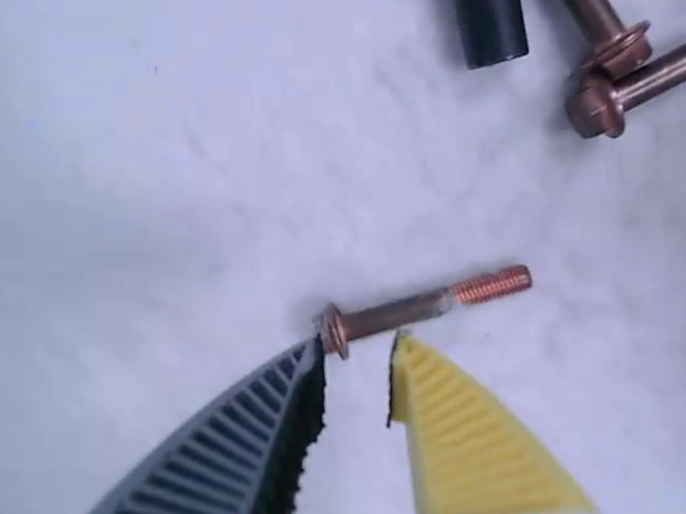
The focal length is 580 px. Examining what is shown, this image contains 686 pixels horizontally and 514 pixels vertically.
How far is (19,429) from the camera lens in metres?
0.246

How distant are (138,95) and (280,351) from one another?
0.105 m

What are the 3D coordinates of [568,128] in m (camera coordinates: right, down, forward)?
(0.075, -0.043, 0.192)

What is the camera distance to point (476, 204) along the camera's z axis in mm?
201

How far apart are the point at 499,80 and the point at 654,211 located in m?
0.070

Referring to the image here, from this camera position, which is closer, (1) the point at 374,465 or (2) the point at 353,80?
(2) the point at 353,80

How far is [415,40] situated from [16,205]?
0.155m

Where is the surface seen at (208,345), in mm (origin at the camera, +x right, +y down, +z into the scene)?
(-51, 34, 224)

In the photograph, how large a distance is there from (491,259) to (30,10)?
18.1 cm

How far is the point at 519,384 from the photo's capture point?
8.66 inches

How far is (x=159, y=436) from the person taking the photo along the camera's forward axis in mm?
238

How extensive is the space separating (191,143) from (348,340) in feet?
0.290

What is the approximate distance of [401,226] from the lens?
0.672 ft

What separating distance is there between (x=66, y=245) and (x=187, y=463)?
152 millimetres

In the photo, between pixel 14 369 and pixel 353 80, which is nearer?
pixel 353 80

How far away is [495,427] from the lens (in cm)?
9.7

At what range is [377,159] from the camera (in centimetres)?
19.9

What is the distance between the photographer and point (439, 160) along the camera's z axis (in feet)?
0.648

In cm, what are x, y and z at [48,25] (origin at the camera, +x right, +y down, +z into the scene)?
(-10.0, -7.9, 19.9)

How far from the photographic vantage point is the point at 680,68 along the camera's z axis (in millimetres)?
172
